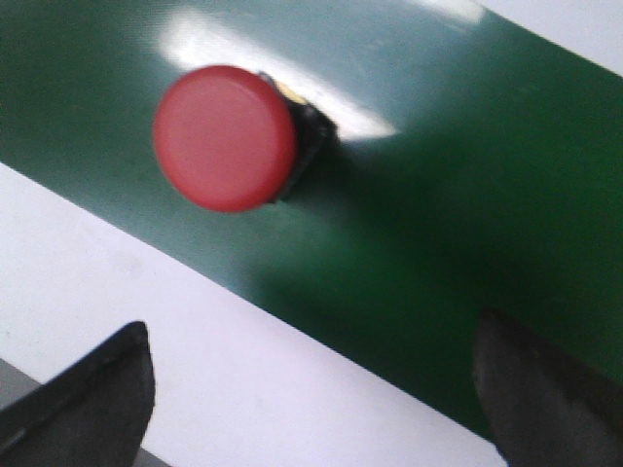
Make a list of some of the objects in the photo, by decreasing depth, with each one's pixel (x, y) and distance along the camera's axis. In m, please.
- dark green board: [499, 183]; 0.189 m
- red push button: [224, 137]; 0.117 m

